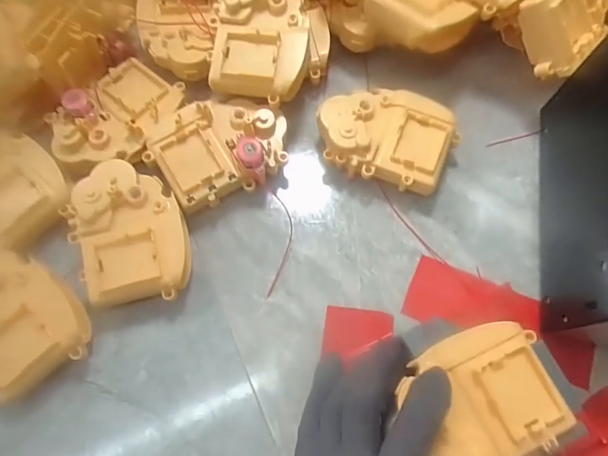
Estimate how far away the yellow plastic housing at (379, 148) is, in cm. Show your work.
Opposite edges: (320, 136), (458, 136)
True span ≈ 10.6 cm
Apparent span = 458 - 320 = 138 px
Focal length ≈ 440 px
Distance = focal length · true span / apparent span = 440 · 10.6 / 138 = 33.8 cm
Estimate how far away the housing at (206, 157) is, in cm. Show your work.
Opposite edges: (143, 157), (288, 157)
True span ≈ 10.7 cm
Apparent span = 288 - 143 = 145 px
Distance = focal length · true span / apparent span = 440 · 10.7 / 145 = 32.5 cm
